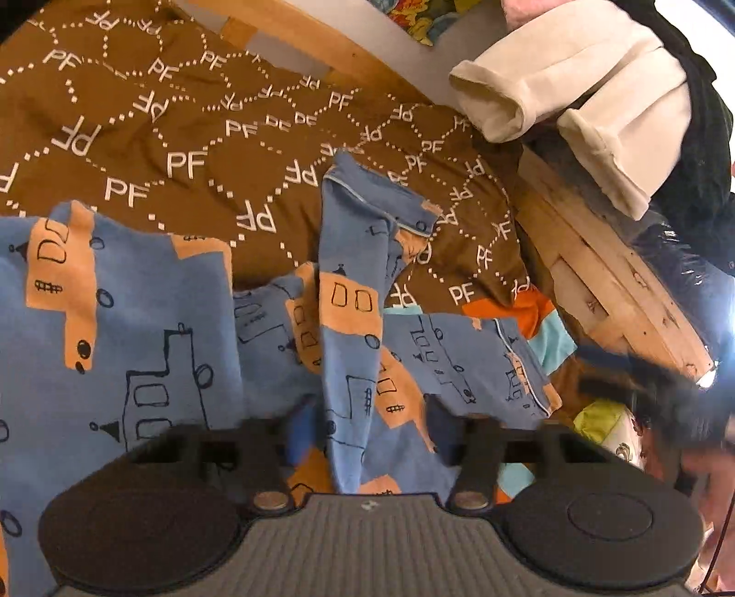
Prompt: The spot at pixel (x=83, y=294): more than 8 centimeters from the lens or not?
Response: yes

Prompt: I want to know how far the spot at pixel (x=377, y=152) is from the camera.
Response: approximately 40.8 centimeters

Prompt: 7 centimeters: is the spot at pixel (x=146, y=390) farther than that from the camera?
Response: yes

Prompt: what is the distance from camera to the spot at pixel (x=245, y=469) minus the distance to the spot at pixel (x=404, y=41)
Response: approximately -40.9 centimeters

